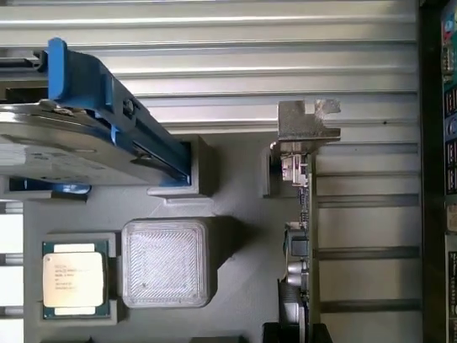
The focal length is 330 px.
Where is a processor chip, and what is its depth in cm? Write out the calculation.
Location: (73, 276)
Edge pixels: (43, 280), (103, 280)
Span in pixels = 103 - 43 = 60 px
Physical span ≈ 4.2 cm
Depth = focal length * physical span / span in pixels = 330 * 4.2 / 60 = 23.1 cm
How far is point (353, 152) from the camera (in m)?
0.247
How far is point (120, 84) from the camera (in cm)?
10.7
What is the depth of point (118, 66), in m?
0.252
